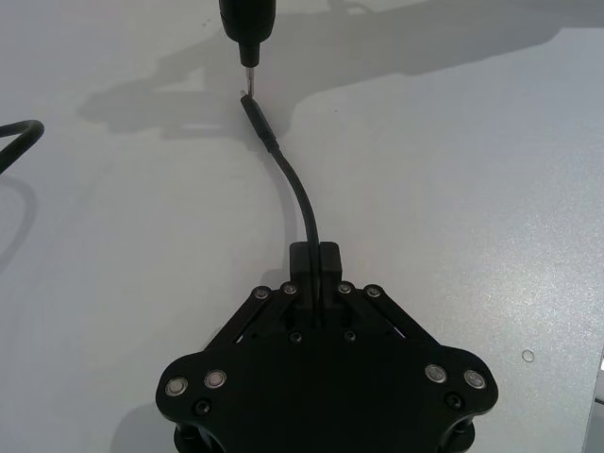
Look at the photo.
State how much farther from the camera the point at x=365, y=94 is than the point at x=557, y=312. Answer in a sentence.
It's 6.0 centimeters deeper.
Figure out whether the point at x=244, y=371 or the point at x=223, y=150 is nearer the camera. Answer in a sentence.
The point at x=244, y=371 is closer.
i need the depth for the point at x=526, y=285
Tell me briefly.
About 16.7 centimeters from the camera.
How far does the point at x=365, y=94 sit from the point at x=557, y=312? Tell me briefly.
15.1 centimeters or so.
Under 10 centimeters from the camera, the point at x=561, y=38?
no
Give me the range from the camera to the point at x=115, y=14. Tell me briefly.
Roughly 26.5 centimeters from the viewpoint.
